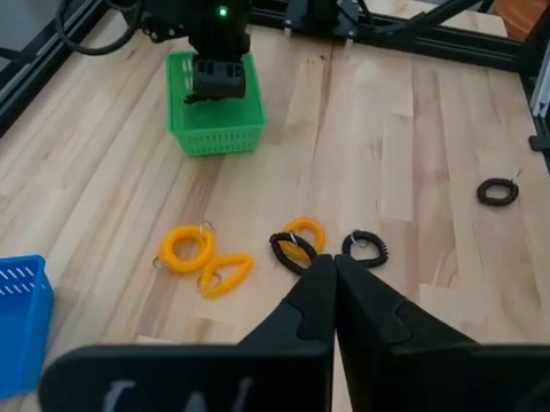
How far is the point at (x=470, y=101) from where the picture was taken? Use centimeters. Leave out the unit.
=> 57.9
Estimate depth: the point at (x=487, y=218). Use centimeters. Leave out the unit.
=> 45.2
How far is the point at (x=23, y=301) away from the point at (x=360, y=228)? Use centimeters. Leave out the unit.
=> 35.5
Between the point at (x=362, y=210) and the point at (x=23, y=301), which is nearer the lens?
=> point at (x=23, y=301)
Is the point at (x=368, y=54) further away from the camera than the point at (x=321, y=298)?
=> Yep
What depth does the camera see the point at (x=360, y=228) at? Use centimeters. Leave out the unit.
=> 43.5
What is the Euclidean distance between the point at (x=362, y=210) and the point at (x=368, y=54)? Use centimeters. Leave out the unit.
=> 32.8
